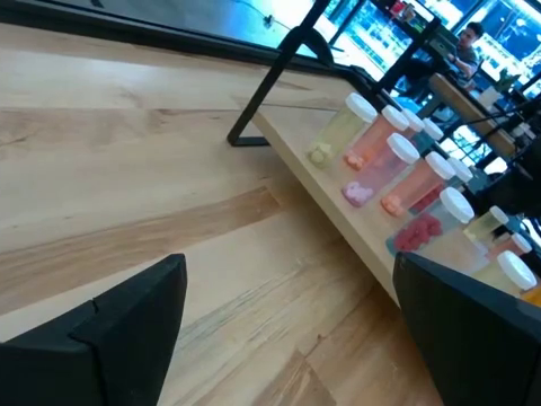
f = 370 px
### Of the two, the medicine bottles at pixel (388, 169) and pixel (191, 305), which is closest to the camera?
Pixel (191, 305).

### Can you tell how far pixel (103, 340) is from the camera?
6 cm.

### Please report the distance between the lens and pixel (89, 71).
29 cm.

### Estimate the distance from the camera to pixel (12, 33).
27 cm.

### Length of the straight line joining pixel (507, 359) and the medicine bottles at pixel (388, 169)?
23 cm.

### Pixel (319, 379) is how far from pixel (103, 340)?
20 cm.

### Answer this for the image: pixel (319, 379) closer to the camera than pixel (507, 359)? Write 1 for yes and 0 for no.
0

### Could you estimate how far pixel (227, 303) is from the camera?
22 cm.

